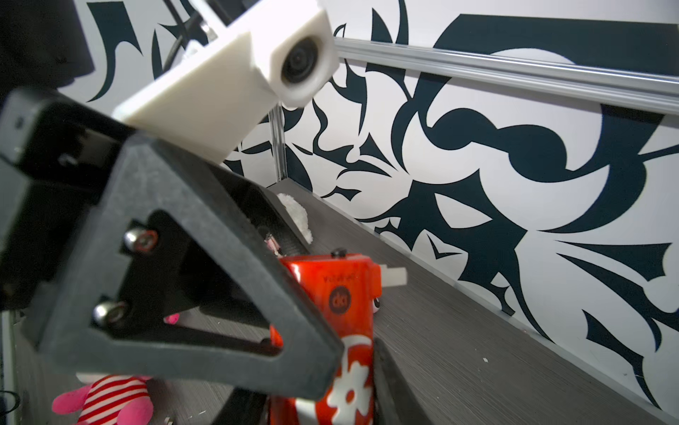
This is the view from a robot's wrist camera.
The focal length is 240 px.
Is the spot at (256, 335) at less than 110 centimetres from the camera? yep
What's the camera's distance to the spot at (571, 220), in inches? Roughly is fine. 15 inches
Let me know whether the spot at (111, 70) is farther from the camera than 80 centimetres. nope
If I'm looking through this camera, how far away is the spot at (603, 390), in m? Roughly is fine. 0.41 metres
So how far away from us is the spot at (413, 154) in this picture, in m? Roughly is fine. 0.52 metres
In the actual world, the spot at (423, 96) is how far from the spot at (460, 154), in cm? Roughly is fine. 13 centimetres
